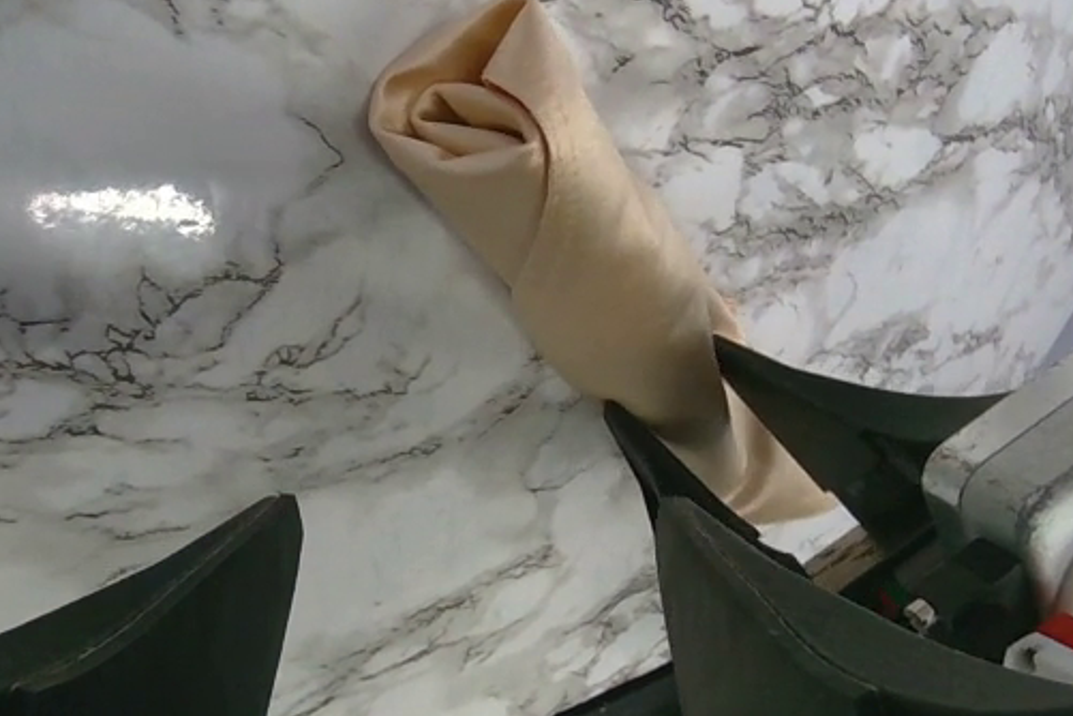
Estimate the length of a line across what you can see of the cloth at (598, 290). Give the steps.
Actual span ≈ 5.1 cm
Endpoints: (527, 335), (681, 238)
Apparent span = √((681 − 527)² + (335 − 238)²) = 182 px
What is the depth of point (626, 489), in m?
0.34
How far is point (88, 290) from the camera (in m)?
0.16
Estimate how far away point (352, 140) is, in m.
0.18
